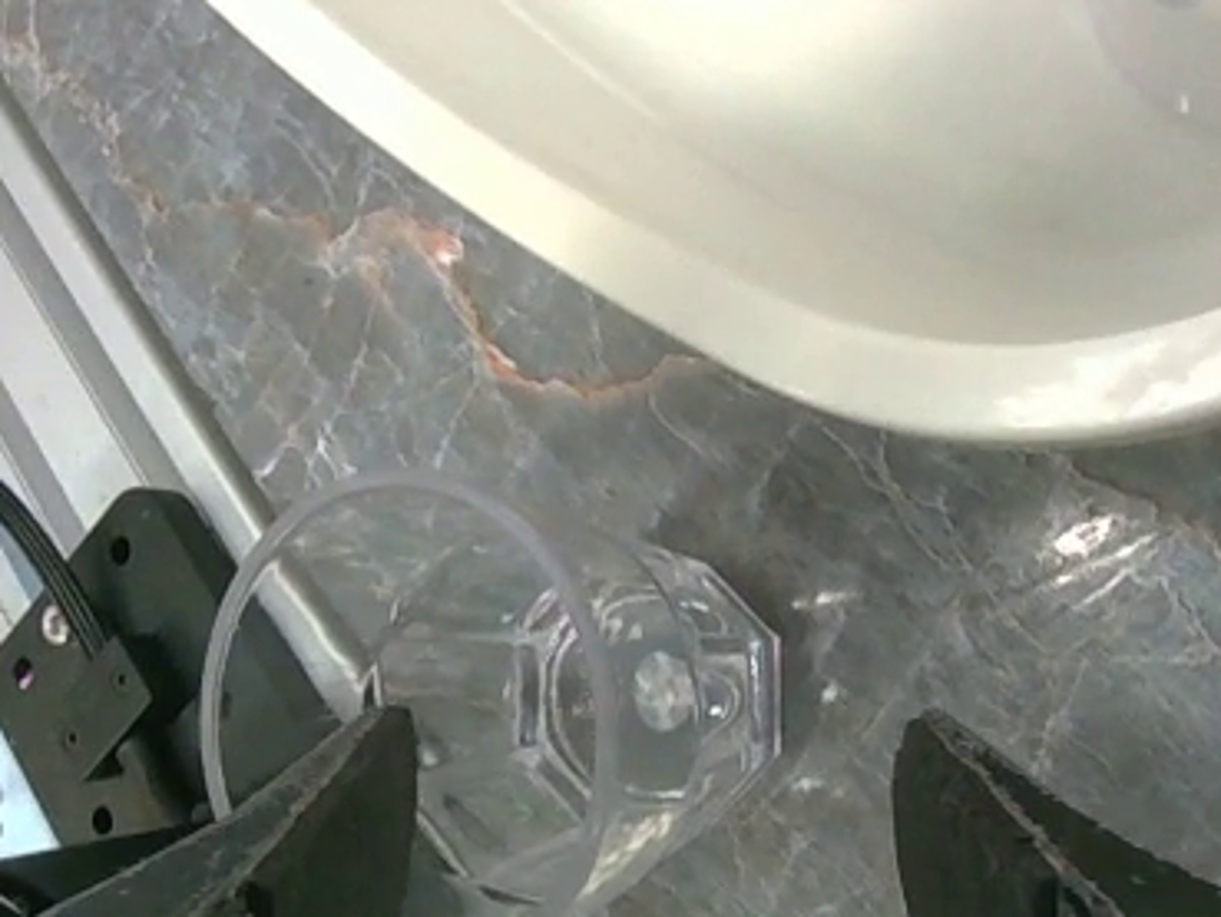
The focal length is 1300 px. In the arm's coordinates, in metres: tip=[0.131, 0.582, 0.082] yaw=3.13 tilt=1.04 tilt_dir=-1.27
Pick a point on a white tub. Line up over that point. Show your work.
White tub: at (938, 355)
Where the gripper would land: (838, 729)
Offset right in the image ≈ 0.040 m
Offset up in the image ≈ 0.036 m
Image right, in the arm's axes = (cos(yaw), sin(yaw)) = (cos(3.13), sin(3.13)) = (-1.000, 0.012)
Image up, in the arm's axes = (-sin(yaw), cos(yaw)) = (-0.012, -1.000)
Move = offset right * image right + offset up * image up = 0.040 * (-1.000, 0.012) + 0.036 * (-0.012, -1.000) = (-0.040, -0.036) m
New position = tip + move = (0.131, 0.582) + (-0.040, -0.036) = (0.091, 0.546) m
Length of the move = sqrt((-0.040)^2 + (-0.036)^2) = 0.054 m
Lined up before moving (within 0.02 m)? 0.054 >= 0.02, so no
